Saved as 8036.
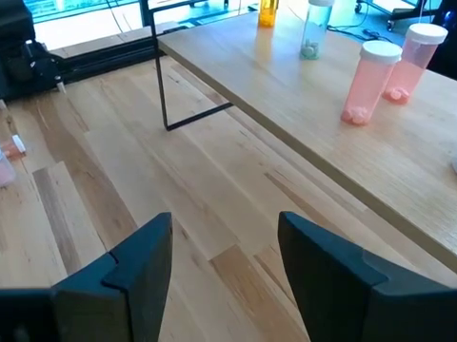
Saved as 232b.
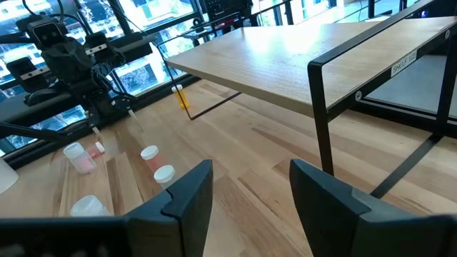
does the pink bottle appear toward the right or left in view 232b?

left

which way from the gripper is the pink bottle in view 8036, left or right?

right

